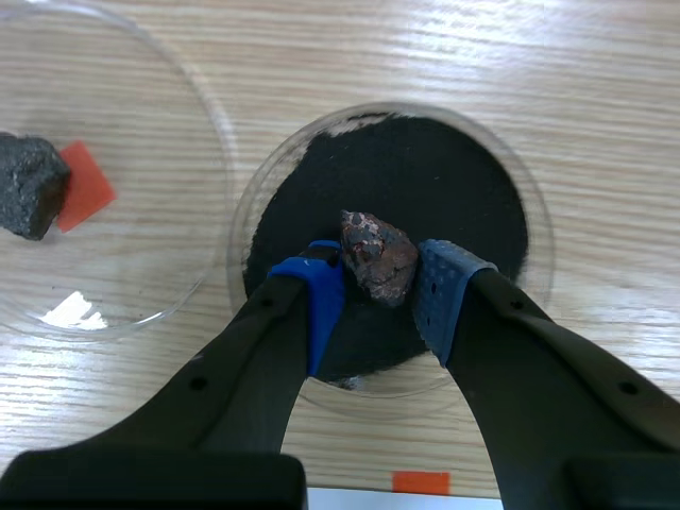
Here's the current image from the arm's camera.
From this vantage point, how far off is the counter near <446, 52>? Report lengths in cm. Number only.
11.5
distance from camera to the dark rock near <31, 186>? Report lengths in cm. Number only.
10.5
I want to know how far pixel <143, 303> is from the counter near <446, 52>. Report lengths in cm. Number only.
11.7
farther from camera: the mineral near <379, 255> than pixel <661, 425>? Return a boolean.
true
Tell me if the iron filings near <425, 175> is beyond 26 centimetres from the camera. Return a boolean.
false
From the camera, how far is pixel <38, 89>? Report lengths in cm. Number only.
11.7
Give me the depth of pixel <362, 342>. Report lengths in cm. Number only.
12.9
